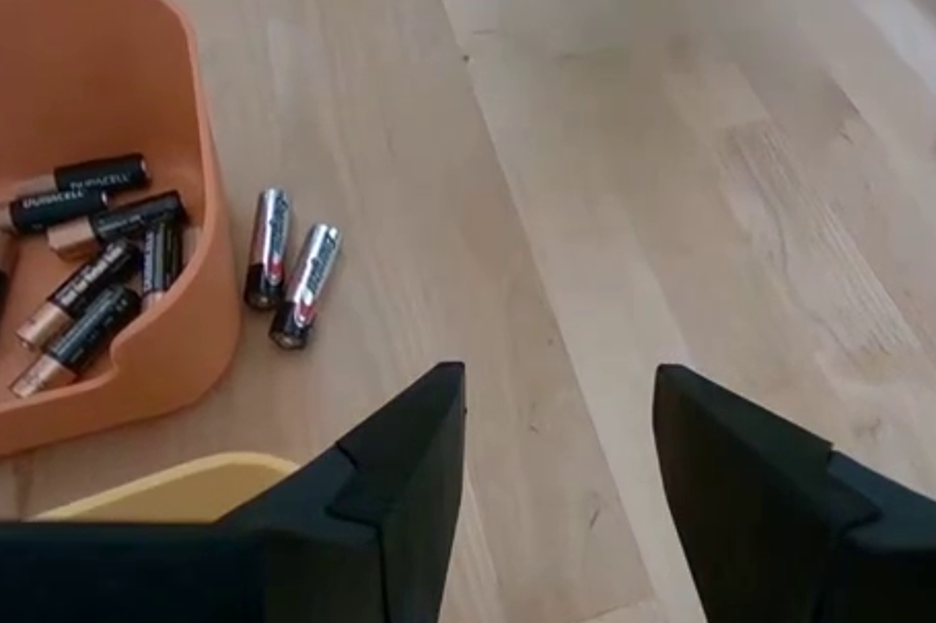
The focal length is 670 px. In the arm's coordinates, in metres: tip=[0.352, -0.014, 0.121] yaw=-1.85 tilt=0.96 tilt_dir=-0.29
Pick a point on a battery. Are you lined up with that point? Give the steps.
Battery: pixel (295, 319)
Going straight down, the gripper lands at: (532, 549)
Offset right in the picture: about -0.085 m
Offset up in the picture: about 0.075 m
Picture right, in the arm's axes = (cos(yaw), sin(yaw)) = (cos(-1.85), sin(-1.85)) = (-0.276, -0.961)
Picture up, in the arm's axes = (-sin(yaw), cos(yaw)) = (0.961, -0.276)
Move = offset right * picture right + offset up * picture up = -0.085 * (-0.276, -0.961) + 0.075 * (0.961, -0.276) = (0.096, 0.061) m
Target = tip + move = (0.352, -0.014) + (0.096, 0.061) = (0.448, 0.047) m
Length of the move = sqrt(0.096^2 + 0.061^2) = 0.114 m
Lined up (within 0.02 m)? 0.114 >= 0.02, so no
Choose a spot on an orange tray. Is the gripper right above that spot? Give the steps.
Orange tray: pixel (7, 85)
Going straight down, the gripper lands at: (532, 549)
Offset right in the picture: about -0.193 m
Offset up in the picture: about 0.147 m
Picture right, in the arm's axes = (cos(yaw), sin(yaw)) = (cos(-1.85), sin(-1.85)) = (-0.276, -0.961)
Picture up, in the arm's axes = (-sin(yaw), cos(yaw)) = (0.961, -0.276)
Move = offset right * picture right + offset up * picture up = -0.193 * (-0.276, -0.961) + 0.147 * (0.961, -0.276) = (0.195, 0.145) m
Target = tip + move = (0.352, -0.014) + (0.195, 0.145) = (0.547, 0.131) m
Length of the move = sqrt(0.195^2 + 0.145^2) = 0.243 m
Lined up (within 0.02 m)? 0.243 >= 0.02, so no
